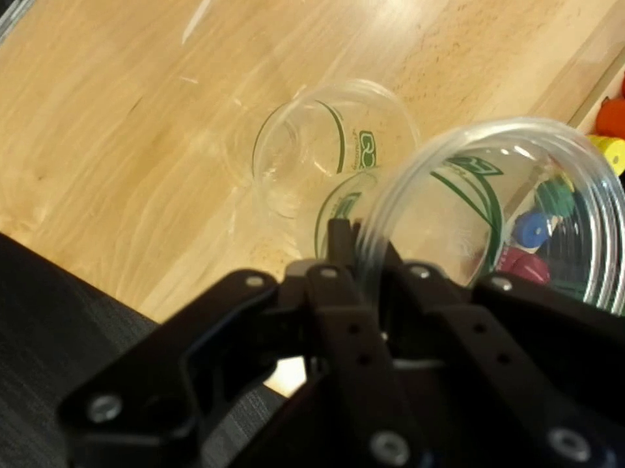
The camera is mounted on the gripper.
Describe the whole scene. A black robotic gripper holds a clear plastic cup with green markings above a pale wooden table. Another clear cup with green printing is on the table beneath it. Small colourful objects in red, yellow, blue and green are at the right, and a dark surface fills the lower left.
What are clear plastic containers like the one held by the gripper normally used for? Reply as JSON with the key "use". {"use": "holding drinks"}
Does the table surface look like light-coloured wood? Yes, it does.
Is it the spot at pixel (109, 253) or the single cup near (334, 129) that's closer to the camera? the spot at pixel (109, 253)
